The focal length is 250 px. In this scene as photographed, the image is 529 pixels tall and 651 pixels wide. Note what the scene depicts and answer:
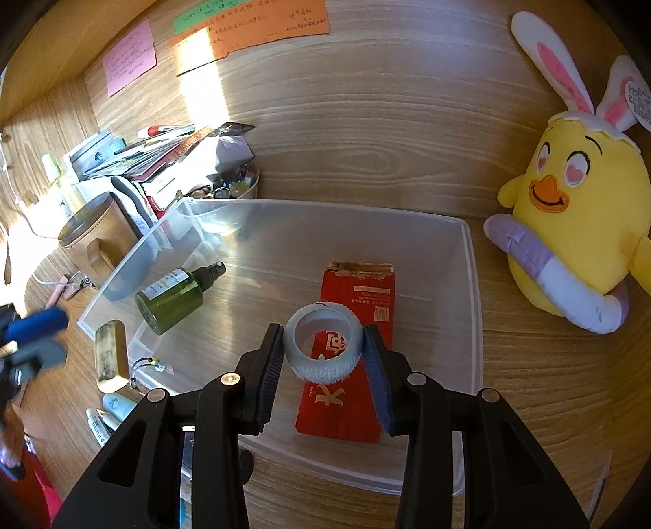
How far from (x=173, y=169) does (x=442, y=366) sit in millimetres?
331

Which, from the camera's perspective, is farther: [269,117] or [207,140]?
[269,117]

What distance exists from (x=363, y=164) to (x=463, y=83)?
149mm

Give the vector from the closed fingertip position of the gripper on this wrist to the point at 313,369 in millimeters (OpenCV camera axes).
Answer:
(-4, 8, -23)

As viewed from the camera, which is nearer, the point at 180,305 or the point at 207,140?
the point at 180,305

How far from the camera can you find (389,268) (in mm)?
189

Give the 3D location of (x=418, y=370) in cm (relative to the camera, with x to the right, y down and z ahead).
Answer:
(6.8, 7.1, 15.7)

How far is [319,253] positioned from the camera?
0.214 meters

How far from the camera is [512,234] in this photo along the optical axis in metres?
0.141

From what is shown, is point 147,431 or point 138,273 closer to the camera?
point 147,431

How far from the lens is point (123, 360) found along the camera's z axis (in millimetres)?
95

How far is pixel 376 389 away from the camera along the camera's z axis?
83 millimetres

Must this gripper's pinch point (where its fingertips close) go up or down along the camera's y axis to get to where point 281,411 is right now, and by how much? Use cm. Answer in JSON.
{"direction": "down", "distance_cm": 6.1}

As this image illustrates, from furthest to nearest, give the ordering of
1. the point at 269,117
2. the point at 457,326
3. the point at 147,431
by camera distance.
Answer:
1. the point at 269,117
2. the point at 457,326
3. the point at 147,431

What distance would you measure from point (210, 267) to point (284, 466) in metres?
0.183

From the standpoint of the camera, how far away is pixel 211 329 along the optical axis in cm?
20.2

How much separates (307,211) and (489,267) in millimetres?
185

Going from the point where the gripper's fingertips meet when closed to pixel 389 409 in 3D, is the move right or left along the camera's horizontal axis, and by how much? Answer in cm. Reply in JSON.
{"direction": "right", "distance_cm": 2.1}

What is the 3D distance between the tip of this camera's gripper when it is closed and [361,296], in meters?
0.057

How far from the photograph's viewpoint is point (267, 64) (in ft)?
0.653

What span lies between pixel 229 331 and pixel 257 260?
0.078m

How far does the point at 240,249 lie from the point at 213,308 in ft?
0.222

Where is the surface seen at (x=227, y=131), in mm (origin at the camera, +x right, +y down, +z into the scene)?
(-107, -157, 242)

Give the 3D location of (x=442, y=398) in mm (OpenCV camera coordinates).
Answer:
(38, 40, 65)

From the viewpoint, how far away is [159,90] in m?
0.233

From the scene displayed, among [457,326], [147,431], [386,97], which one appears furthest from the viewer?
[386,97]

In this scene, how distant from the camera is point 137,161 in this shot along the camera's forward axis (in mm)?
201
